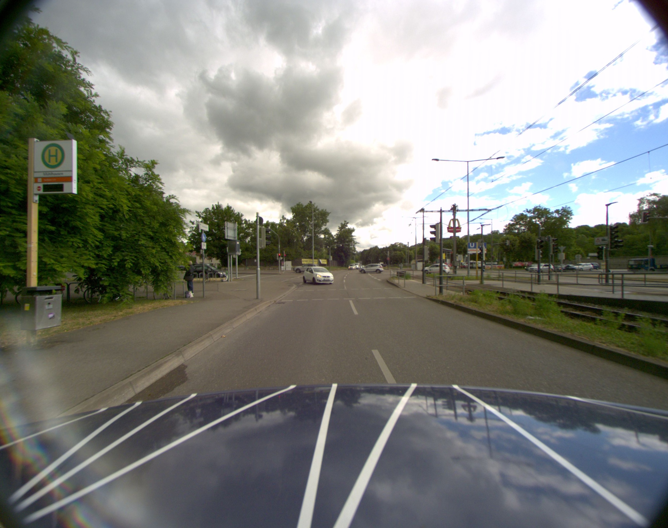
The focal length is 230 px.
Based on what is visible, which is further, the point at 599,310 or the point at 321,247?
the point at 321,247

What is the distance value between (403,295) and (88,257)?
40.0 ft

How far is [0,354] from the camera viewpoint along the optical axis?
4.07m

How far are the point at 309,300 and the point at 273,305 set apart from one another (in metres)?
1.94

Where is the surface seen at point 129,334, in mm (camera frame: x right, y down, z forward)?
(-4630, 1520, 5283)

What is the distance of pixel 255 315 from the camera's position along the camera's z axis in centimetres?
771

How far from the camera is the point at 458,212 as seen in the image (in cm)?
2533

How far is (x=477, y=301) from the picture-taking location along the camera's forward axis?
8167 mm

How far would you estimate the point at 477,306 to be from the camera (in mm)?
7935

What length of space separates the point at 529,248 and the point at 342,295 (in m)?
68.1

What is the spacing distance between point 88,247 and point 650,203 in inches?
2818

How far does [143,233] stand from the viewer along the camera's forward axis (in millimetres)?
7937

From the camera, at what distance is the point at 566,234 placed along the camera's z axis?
5773 centimetres

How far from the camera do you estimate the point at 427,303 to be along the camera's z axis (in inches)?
391

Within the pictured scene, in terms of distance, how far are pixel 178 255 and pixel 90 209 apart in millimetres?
3475

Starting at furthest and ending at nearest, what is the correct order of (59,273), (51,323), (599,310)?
(599,310), (59,273), (51,323)

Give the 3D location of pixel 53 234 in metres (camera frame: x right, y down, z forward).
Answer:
(-6.63, -0.75, 5.52)

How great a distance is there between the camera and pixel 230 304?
383 inches

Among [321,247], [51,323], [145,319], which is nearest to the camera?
[51,323]

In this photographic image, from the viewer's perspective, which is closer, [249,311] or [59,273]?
[59,273]

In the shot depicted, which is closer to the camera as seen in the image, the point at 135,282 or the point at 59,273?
the point at 59,273

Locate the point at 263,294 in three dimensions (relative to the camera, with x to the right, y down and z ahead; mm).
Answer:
(-4229, 1606, 13780)

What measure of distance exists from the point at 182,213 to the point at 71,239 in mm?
3226
